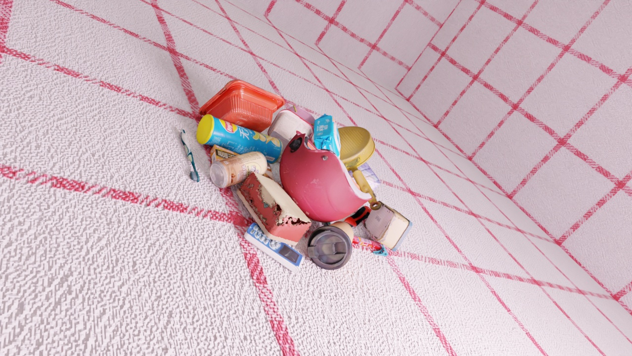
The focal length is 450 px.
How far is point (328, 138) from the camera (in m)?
1.245
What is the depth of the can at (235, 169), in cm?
97.2
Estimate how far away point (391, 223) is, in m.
1.113
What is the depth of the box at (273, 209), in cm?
92.3
